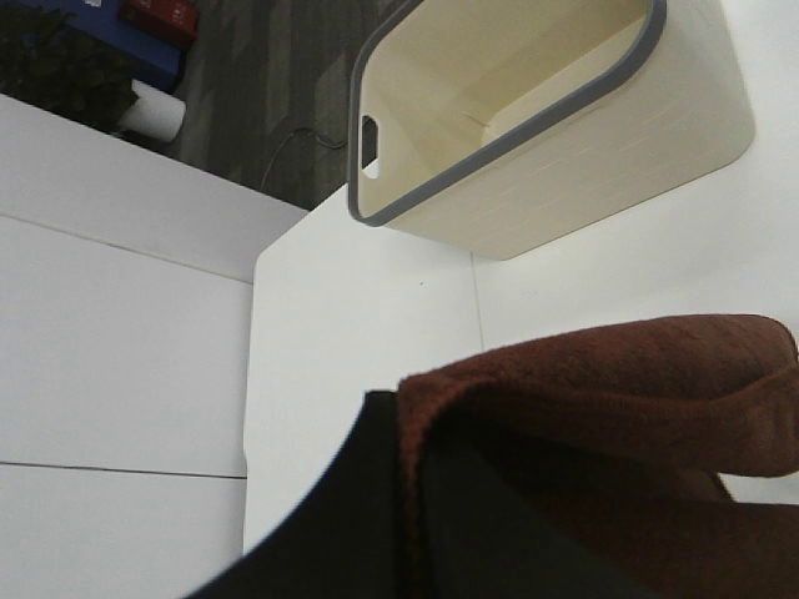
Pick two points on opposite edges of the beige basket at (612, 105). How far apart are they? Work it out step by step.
True size ≈ 39.9 cm
Opposite edges: (351, 129), (753, 129)
Apparent size = 753 − 351 = 402 px
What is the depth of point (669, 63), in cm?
45.5
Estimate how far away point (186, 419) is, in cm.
107.6
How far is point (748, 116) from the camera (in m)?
0.545
